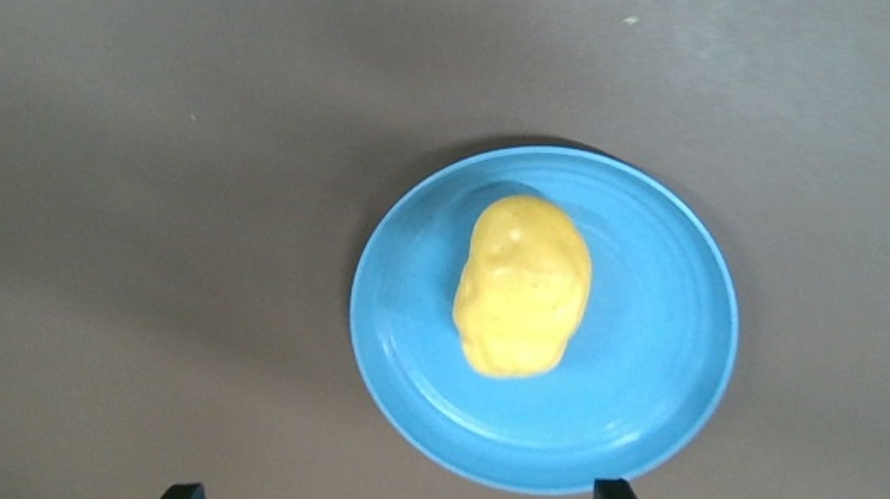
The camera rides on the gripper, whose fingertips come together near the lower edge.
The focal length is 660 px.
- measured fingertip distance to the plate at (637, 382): 225 mm
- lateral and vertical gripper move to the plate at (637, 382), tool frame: right: 118 mm and down: 33 mm
